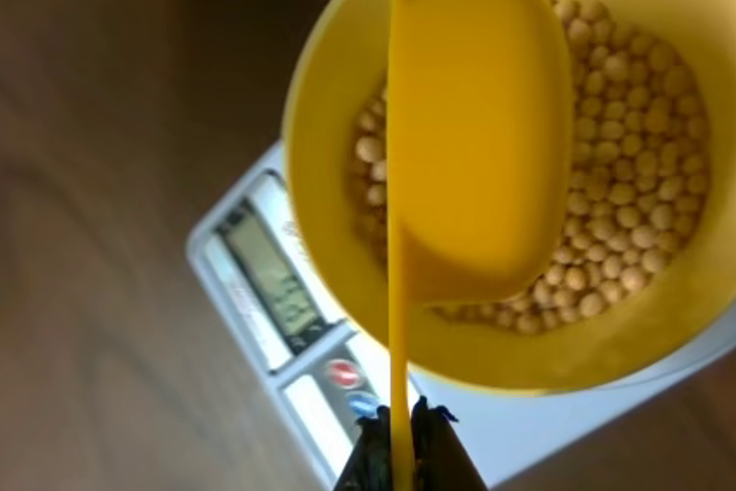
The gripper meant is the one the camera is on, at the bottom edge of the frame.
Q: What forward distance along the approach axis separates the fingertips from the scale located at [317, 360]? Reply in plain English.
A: The scale lies ahead of the gripper tips, along the gripper axis, by 11.5 centimeters.
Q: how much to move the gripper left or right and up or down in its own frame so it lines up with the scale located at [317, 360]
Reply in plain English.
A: In gripper coordinates, pointing the fingers straight at the scale located at [317, 360] calls for a shift of 3.0 centimeters left and 5.7 centimeters down.
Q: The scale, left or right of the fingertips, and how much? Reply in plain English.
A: The lateral offset of the scale from the gripper fingertips is 3.0 centimeters left.
